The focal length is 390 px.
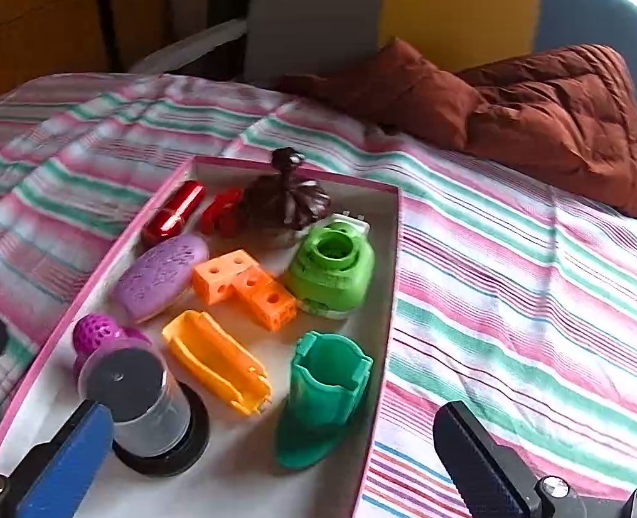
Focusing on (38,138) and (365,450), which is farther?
(38,138)

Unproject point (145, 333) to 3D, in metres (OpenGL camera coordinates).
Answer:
(-0.110, -0.047, -0.226)

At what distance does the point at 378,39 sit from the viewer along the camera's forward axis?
85.6cm

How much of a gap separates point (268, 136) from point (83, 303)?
275 millimetres

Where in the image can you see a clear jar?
(143, 402)

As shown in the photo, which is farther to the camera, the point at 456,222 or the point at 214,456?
the point at 456,222

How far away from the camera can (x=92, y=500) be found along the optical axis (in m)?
0.15

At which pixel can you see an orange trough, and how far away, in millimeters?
[218, 358], 200 millimeters

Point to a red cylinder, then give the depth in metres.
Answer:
[175, 216], 0.275 metres

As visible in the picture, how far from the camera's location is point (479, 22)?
738mm

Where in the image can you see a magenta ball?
(100, 332)

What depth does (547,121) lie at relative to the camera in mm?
391

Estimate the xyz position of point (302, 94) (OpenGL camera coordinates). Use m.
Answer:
(-0.017, 0.224, -0.492)

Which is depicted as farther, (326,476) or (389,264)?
(389,264)

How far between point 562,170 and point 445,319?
0.29 m

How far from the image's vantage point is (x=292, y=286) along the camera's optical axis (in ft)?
0.76

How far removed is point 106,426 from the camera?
93mm

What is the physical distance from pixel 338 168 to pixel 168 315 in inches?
8.92

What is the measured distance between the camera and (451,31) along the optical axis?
0.78 metres

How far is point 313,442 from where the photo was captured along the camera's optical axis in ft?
0.59

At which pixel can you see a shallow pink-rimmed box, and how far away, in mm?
(224,515), 156 mm

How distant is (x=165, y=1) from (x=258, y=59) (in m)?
0.62
